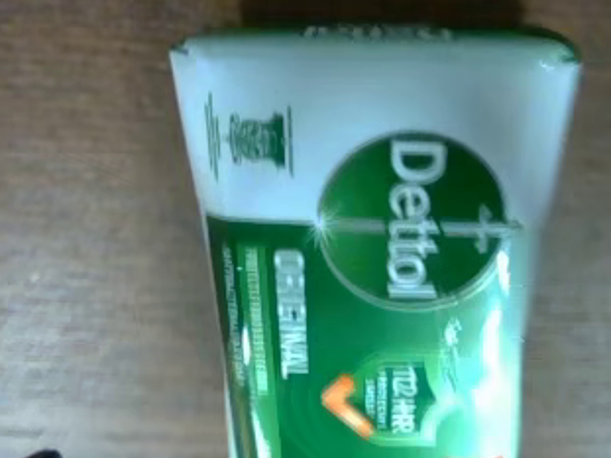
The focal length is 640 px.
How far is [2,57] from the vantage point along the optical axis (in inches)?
4.85

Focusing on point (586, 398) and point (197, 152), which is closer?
point (197, 152)

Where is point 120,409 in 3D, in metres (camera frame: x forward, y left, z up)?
(0.158, 0.044, -0.044)

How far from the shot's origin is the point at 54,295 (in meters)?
0.14

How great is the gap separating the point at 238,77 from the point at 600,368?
0.324 ft

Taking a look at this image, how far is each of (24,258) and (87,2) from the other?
0.184 feet

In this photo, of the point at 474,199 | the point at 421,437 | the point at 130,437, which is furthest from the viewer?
the point at 130,437

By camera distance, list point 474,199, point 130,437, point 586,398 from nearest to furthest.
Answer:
point 474,199 < point 586,398 < point 130,437

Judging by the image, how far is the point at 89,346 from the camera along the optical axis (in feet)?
0.49

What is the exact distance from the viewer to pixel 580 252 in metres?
0.12

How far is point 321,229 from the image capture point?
95mm

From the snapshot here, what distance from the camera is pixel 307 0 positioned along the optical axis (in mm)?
109

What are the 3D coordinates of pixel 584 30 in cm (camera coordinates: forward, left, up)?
(10.3, -4.7, 3.3)

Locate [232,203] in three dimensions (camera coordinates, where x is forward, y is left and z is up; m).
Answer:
(0.096, 0.010, 0.004)

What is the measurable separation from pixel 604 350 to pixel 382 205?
2.82 inches

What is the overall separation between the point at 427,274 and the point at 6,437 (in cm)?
12.6

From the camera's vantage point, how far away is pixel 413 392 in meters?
0.11

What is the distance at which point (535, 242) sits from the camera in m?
0.09

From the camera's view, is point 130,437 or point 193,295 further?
point 130,437

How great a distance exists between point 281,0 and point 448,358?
6.6 centimetres

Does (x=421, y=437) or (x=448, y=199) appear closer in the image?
(x=448, y=199)

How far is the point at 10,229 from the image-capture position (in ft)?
0.46

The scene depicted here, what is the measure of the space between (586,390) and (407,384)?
0.06 meters
